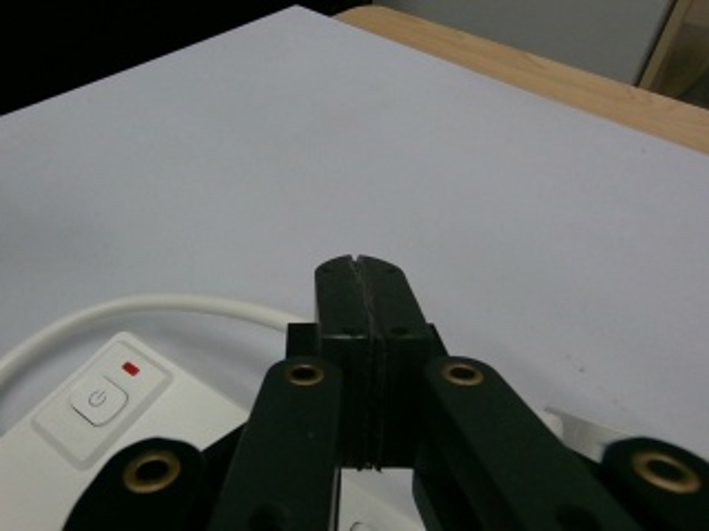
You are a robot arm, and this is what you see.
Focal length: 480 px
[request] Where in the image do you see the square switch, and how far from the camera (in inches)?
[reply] <100, 401>, 5.8 inches
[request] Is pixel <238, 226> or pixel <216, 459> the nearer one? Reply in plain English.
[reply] Pixel <238, 226> and pixel <216, 459> differ in depth, and the closer of them is pixel <216, 459>.
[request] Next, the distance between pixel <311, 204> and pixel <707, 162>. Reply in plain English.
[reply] Going straight from pixel <311, 204> to pixel <707, 162> covers 8.6 inches.
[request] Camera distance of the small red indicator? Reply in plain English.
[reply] Measured from the camera, the small red indicator is 6.2 inches away.
